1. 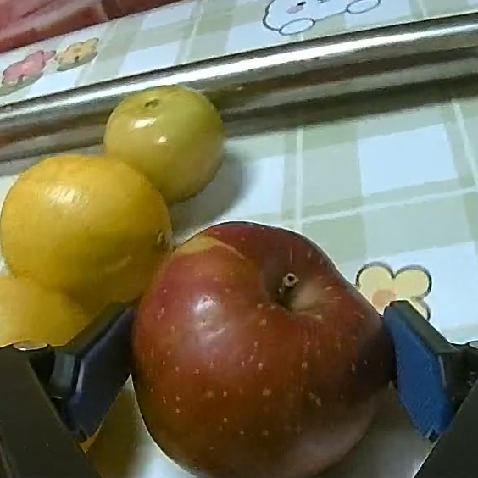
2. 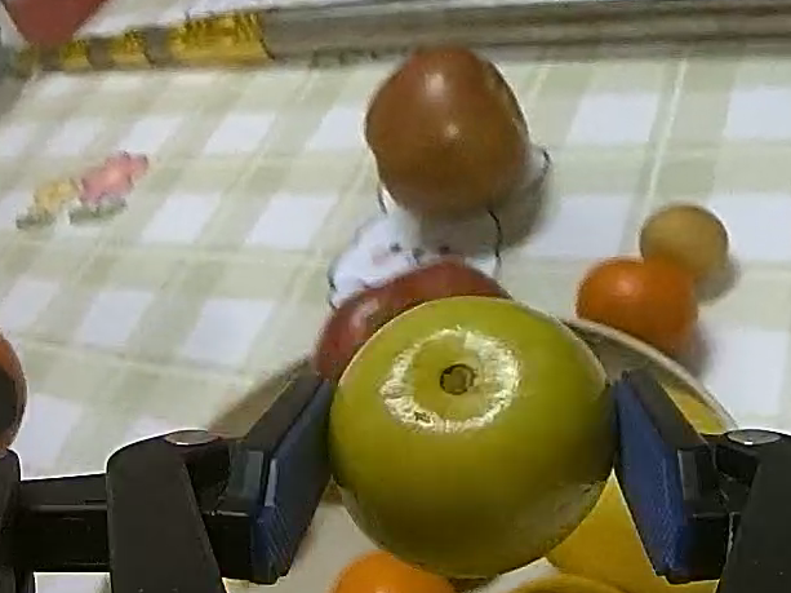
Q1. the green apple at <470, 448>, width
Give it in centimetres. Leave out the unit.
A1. 3.9

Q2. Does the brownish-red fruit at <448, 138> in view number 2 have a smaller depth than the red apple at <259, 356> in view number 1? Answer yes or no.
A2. no

